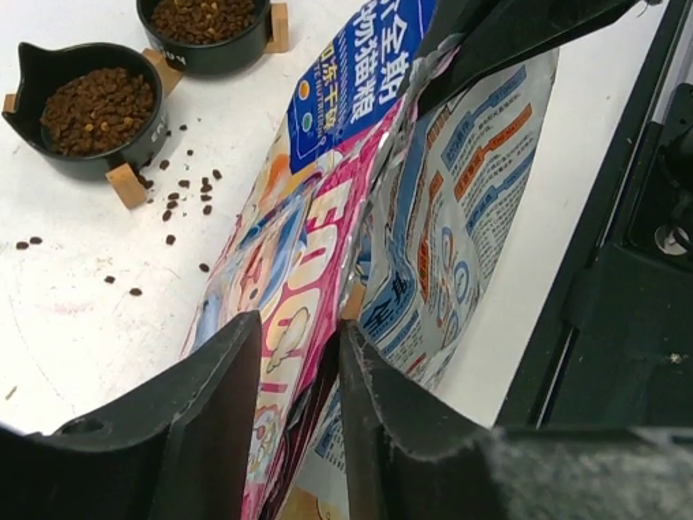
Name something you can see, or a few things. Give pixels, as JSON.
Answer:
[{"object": "bag", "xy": [291, 246]}]

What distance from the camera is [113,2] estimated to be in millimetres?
563

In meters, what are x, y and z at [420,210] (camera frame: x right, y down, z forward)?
(0.031, -0.021, 0.230)

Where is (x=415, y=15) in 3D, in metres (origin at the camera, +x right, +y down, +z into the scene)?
(0.030, -0.108, 0.239)

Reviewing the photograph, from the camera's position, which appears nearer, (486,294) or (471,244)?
(471,244)

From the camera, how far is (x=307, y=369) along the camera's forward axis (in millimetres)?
151

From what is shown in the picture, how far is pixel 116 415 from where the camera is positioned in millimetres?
76

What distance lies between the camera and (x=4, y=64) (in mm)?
524

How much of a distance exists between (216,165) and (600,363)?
1.224 feet

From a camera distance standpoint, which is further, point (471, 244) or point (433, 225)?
point (471, 244)

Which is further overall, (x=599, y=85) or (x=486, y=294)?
(x=599, y=85)

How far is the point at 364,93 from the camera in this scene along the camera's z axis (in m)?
0.268

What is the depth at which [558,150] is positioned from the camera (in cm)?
52.1

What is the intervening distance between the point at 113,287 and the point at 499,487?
461mm

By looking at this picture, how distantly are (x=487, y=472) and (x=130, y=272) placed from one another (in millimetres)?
460

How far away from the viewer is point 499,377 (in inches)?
17.22

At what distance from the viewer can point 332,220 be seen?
0.553 feet

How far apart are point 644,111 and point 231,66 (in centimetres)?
40.9
